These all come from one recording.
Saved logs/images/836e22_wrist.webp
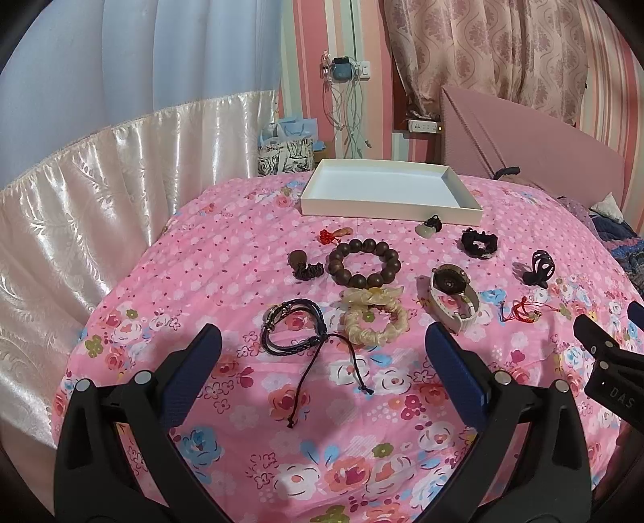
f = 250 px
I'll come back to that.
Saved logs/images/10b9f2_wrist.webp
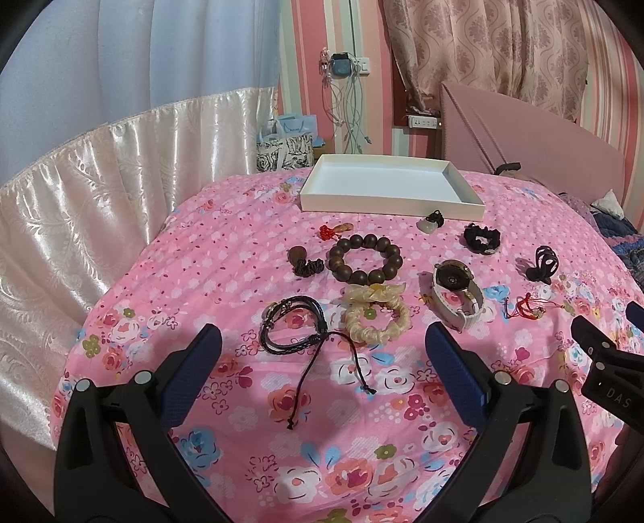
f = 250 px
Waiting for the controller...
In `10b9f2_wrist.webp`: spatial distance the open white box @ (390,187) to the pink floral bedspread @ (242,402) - 46.6 centimetres
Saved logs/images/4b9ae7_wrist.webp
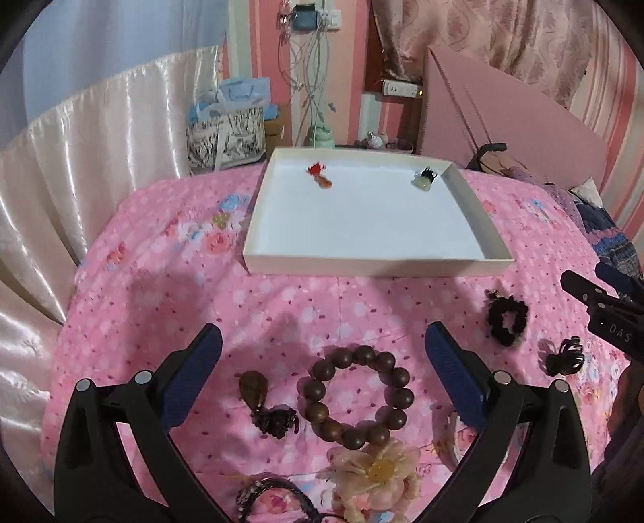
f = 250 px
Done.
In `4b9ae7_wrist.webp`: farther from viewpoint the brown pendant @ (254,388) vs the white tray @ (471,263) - the white tray
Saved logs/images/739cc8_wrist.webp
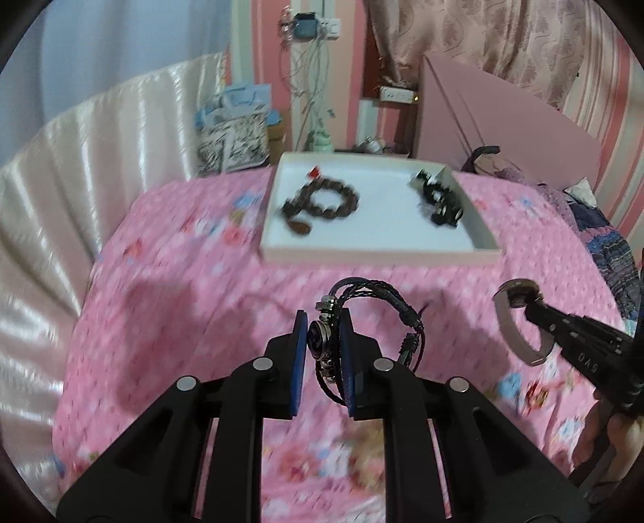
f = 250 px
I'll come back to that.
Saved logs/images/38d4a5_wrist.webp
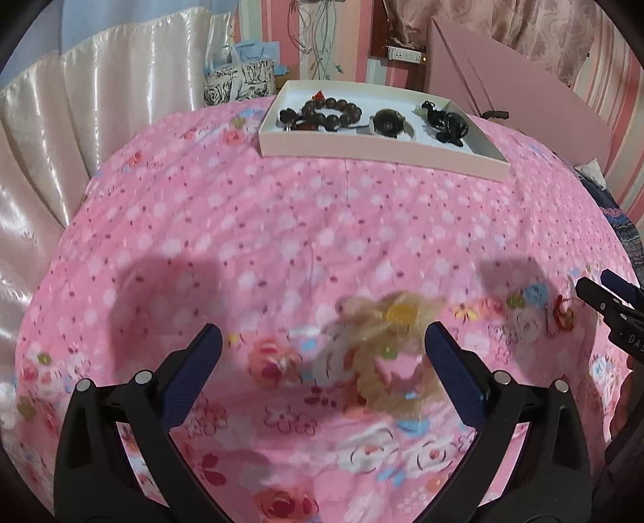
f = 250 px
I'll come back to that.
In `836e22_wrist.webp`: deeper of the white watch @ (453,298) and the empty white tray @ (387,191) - the empty white tray
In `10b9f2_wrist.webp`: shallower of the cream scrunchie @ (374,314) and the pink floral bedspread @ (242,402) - the pink floral bedspread
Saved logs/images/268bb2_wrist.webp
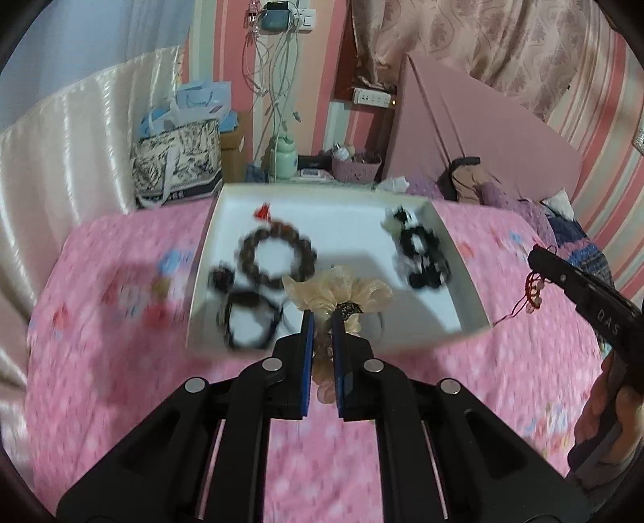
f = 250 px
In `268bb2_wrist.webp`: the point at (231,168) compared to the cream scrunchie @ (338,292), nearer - the cream scrunchie @ (338,292)
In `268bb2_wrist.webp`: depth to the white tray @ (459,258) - 30.9 centimetres
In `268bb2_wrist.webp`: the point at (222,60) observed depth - 61.5 centimetres
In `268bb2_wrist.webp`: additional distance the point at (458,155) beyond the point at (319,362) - 80.6 centimetres
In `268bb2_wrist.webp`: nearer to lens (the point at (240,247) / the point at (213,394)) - the point at (213,394)
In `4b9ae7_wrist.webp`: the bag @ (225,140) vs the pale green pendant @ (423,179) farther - the bag
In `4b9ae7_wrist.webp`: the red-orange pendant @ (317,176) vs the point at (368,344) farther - the red-orange pendant @ (317,176)
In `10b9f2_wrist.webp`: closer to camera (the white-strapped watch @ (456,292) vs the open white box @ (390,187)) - the white-strapped watch
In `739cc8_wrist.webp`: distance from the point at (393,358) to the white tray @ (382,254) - 12.1 centimetres
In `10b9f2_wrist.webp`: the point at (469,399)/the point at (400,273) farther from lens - the point at (400,273)
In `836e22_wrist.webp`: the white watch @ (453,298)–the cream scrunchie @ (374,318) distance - 10.2 centimetres
